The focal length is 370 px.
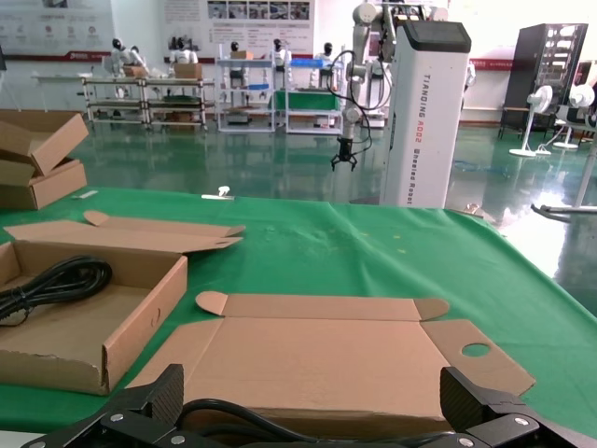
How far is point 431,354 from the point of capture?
0.346 metres

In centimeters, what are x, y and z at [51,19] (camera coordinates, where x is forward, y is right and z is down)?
(583.8, -401.7, -334.0)

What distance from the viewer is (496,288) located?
486 mm

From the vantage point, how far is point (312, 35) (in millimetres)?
5457

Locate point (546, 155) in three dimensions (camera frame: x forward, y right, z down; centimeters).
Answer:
(430.5, 292.5, -83.9)

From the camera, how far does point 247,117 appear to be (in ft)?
17.666

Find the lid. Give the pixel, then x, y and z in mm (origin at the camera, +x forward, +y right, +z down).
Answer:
[317, 350], at (350, 16, 119)

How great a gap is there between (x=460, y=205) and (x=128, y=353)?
278.9 cm

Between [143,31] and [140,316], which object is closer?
[140,316]

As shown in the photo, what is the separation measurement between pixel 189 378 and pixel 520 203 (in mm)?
3123

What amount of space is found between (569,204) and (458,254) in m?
2.898

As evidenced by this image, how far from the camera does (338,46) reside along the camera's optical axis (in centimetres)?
544.3

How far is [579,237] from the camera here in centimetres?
231.0

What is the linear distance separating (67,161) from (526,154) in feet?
15.362

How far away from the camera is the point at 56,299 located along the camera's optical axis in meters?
0.415

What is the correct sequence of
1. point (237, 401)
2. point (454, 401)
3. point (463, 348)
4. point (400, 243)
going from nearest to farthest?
point (454, 401) → point (237, 401) → point (463, 348) → point (400, 243)

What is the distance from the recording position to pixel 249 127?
5205mm

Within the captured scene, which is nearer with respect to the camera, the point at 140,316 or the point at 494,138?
the point at 140,316
